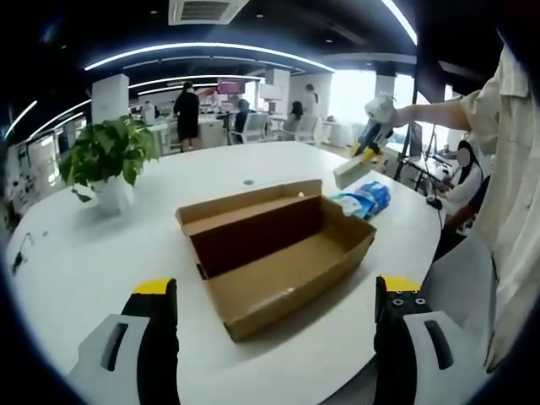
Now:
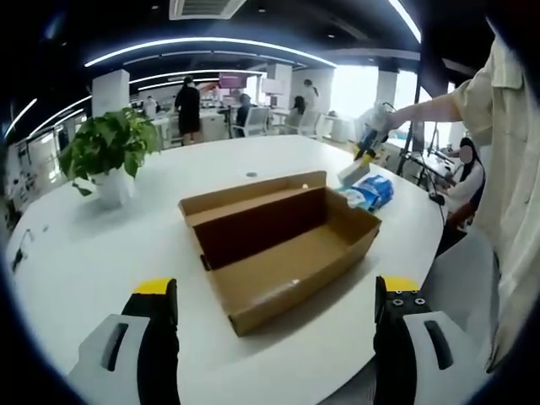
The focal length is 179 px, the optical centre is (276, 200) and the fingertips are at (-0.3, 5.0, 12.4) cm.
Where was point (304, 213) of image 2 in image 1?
[299, 222]
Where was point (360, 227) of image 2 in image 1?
[356, 235]
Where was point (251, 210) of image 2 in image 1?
[248, 219]
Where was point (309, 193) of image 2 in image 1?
[305, 202]
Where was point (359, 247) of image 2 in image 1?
[354, 255]
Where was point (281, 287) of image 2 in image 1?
[275, 295]
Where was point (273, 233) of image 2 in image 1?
[269, 241]
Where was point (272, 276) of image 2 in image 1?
[268, 284]
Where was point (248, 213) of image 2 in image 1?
[244, 222]
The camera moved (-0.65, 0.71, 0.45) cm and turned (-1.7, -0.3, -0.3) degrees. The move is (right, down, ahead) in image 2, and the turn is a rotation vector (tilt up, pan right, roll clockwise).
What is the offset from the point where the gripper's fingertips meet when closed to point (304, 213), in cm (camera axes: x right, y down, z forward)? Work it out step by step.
In image 1: (299, 222)
Lens distortion: small
With the camera's turn undone = (299, 222) rotated by (1.7, 0.3, 0.3) degrees = (300, 217)
Disparity in x = 300 - 304 = -4 px, too small to triangulate
Estimated depth ≈ 37.9 cm
Right of the camera = (x - centre x) × depth / focal length = (304 - 276) × 37.9 / 179 = 5.9 cm
Down from the camera = (y - centre y) × depth / focal length = (213 - 200) × 37.9 / 179 = 2.8 cm
From the fingertips = (right, down, depth) - fingertips = (5.9, 2.8, 37.9) - (-0.3, 5.0, 12.4) = (6.2, -2.2, 25.5) cm
Is that point where the fingertips would close? no
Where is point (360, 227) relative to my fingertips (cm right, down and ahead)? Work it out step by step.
In image 1: (356, 235)
Lens distortion: small
With the camera's turn undone = (356, 235) rotated by (1.7, 0.3, 0.3) degrees = (357, 230)
Disparity in x = 357 - 360 = -3 px, too small to triangulate
Estimated depth ≈ 32.9 cm
Right of the camera ≈ 16.9 cm
Down from the camera ≈ 5.3 cm
From the fingertips = (right, down, depth) - fingertips = (16.9, 5.3, 32.9) - (-0.3, 5.0, 12.4) = (17.2, 0.3, 20.5) cm
Is that point where the fingertips would close? no
